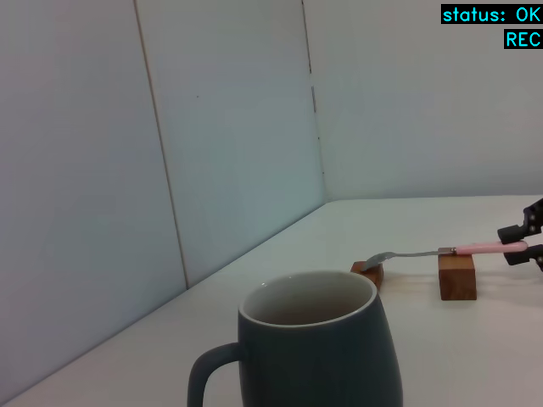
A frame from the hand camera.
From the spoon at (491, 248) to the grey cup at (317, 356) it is 28.9 centimeters.
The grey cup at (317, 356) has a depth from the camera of 25.7 centimeters.
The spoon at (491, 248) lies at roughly 47.9 centimeters from the camera.
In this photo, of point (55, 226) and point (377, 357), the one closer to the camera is point (377, 357).
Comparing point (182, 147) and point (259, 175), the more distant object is point (259, 175).
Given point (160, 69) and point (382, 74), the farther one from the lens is point (382, 74).
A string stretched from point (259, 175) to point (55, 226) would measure 33.0 centimeters.
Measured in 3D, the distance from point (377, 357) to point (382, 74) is 61.9 centimeters.
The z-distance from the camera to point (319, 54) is 84.2 centimeters.
